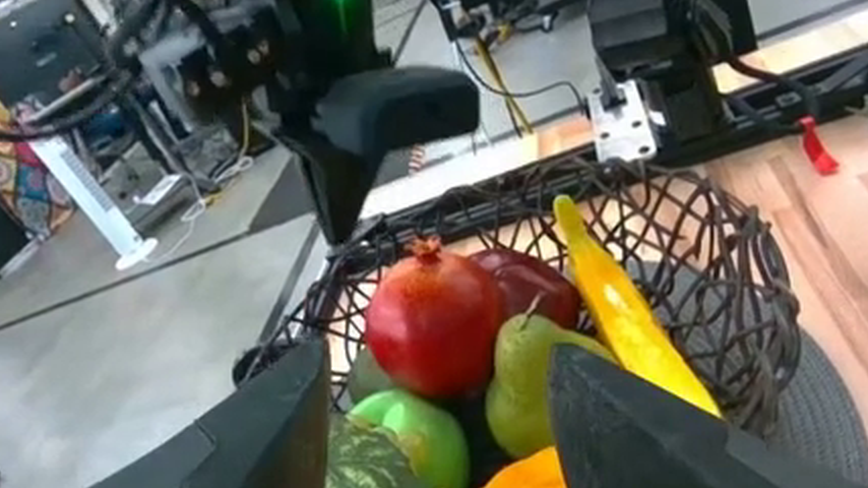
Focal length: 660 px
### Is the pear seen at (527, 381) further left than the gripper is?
no

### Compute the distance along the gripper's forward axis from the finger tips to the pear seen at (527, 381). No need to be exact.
20 centimeters

